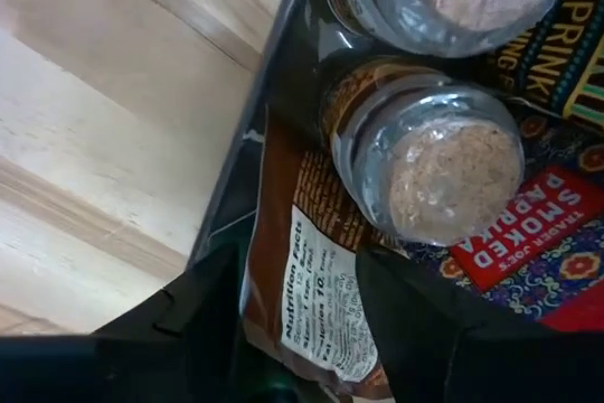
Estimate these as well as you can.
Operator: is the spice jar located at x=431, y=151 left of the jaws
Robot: no
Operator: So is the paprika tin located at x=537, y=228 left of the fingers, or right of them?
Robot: Right!
